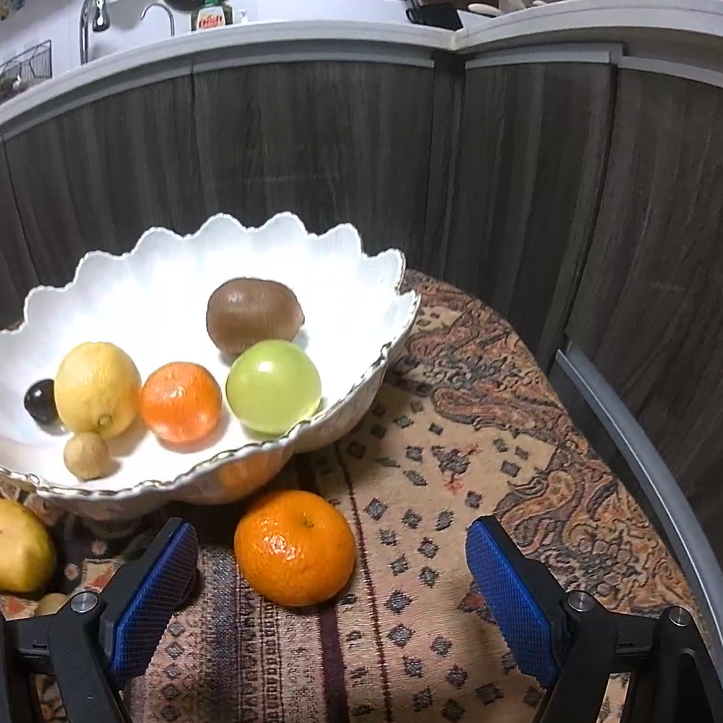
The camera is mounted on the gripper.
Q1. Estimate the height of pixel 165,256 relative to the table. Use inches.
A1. Approximately 2.0 inches

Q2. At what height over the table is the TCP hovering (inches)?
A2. Approximately 1.7 inches

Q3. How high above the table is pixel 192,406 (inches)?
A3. Approximately 1.3 inches

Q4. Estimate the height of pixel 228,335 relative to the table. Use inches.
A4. Approximately 1.3 inches

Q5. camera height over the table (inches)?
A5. Approximately 6.3 inches

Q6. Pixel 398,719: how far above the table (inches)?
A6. Approximately 0.0 inches

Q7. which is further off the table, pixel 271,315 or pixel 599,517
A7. Pixel 271,315

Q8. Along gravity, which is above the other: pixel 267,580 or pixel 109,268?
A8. Pixel 109,268

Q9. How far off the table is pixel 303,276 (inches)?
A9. Approximately 1.2 inches

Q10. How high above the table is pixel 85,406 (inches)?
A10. Approximately 1.8 inches

